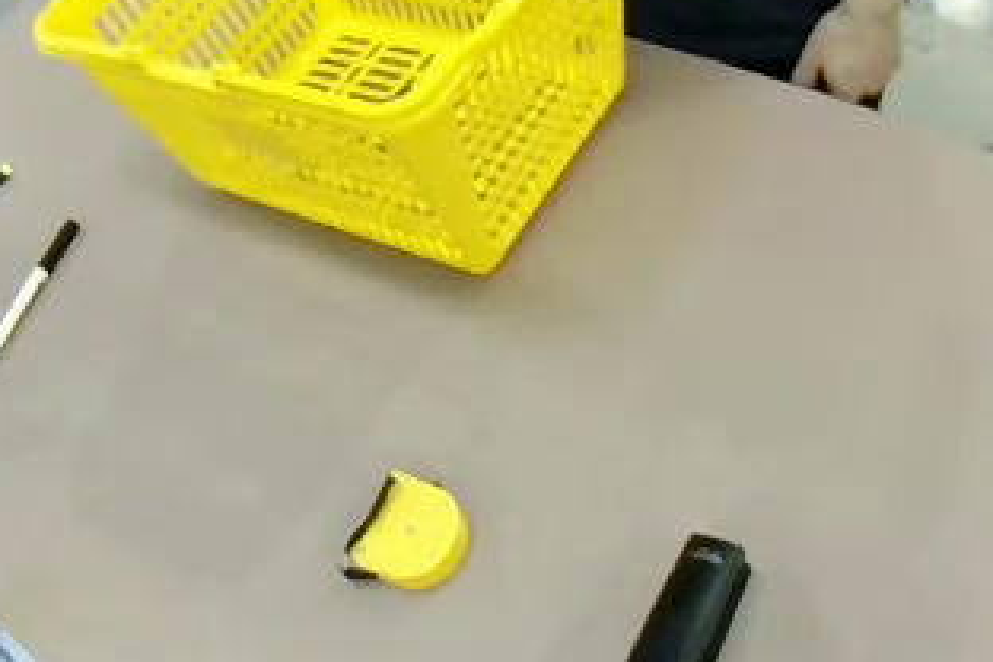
The small yellow tape measure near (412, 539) or the basket near (354, 14), which is larger in reality? Answer in JSON.
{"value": "basket"}
Looking at the frame, which way is the small yellow tape measure from the basket near (354, 14), up or down? Answer in JSON.
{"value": "down"}
